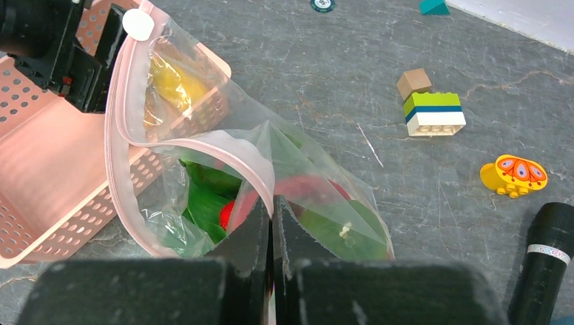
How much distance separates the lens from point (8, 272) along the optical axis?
13.41 inches

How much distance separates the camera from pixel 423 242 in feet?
1.281

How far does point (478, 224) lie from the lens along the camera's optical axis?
0.404m

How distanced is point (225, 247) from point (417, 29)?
0.547 m

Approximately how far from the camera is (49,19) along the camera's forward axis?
0.257m

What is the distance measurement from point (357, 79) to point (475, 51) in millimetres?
204

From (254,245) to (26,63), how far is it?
1.060ft

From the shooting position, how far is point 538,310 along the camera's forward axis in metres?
0.341

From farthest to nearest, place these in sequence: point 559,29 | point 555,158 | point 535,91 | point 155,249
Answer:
point 559,29 > point 535,91 > point 555,158 > point 155,249

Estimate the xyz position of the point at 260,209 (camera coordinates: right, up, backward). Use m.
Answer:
(-0.010, -0.018, -0.121)

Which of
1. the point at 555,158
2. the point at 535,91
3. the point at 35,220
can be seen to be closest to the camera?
the point at 35,220

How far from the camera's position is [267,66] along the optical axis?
18.57 inches

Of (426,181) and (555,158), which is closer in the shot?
(426,181)

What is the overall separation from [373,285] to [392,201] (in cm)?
39.6

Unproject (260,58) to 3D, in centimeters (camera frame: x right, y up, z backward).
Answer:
(-4.0, 15.6, -47.7)

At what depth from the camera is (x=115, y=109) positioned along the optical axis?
17.0cm

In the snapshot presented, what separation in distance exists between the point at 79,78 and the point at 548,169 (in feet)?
1.876

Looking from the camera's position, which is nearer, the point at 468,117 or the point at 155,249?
the point at 155,249

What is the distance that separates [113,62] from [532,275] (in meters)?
0.483

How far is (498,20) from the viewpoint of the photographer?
0.542 meters

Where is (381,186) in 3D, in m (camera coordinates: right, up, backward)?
(0.120, -0.030, -0.414)

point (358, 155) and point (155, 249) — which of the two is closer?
point (155, 249)

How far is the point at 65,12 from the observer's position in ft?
0.850
